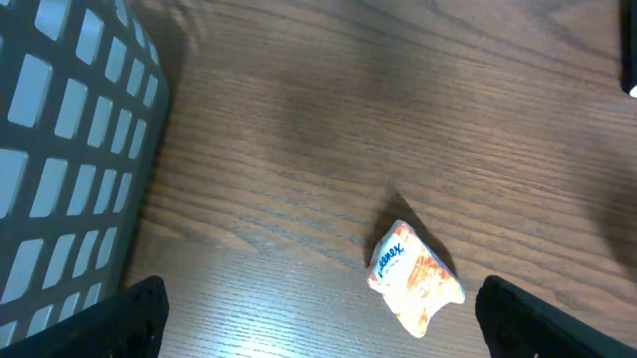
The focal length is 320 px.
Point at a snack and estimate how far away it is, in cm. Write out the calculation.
Location: (416, 283)
Endpoints: (379, 242), (437, 310)
Size in pixels = √((437 - 379)² + (310 - 242)²) = 89 px
Actual size ≈ 6.0 cm
Depth = focal length × actual size / size in pixels = 320 × 6.0 / 89 = 21.6 cm
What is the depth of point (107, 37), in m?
0.159
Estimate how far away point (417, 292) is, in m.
0.215
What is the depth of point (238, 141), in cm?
26.4
